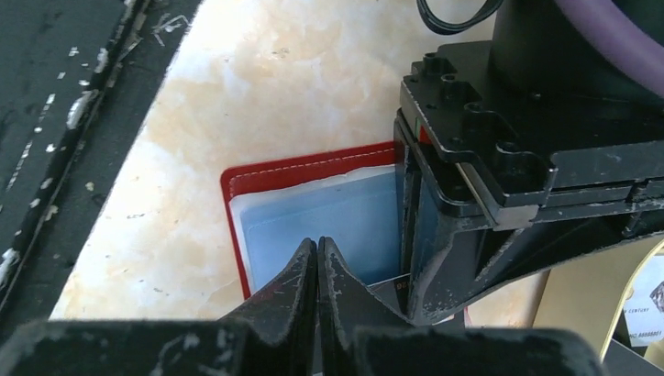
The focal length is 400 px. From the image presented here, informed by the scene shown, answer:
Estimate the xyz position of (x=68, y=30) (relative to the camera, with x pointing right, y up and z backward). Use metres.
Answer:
(-0.083, 0.050, -0.124)

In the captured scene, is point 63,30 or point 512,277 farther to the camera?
point 512,277

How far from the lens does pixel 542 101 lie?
10.3 centimetres

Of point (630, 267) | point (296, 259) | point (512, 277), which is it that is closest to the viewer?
point (296, 259)

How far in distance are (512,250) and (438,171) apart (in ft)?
0.162

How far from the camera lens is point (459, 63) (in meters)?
0.126

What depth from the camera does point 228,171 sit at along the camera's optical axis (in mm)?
150

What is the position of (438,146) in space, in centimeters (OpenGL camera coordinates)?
(2.7, 1.1, -10.1)

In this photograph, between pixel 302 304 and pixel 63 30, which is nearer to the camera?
pixel 302 304

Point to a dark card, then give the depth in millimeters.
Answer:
(389, 289), 169 millimeters

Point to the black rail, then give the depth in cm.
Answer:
[22, 151], 12.9 cm

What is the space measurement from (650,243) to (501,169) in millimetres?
121

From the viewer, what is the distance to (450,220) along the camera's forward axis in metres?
0.106

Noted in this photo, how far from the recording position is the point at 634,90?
9.0 cm

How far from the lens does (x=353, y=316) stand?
0.254 ft

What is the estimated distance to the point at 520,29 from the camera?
0.332ft

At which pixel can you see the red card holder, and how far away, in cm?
(306, 174), 15.7 cm

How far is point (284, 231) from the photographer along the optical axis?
0.512ft

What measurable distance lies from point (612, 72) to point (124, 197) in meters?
0.152

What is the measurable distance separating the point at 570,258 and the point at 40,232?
0.185 metres
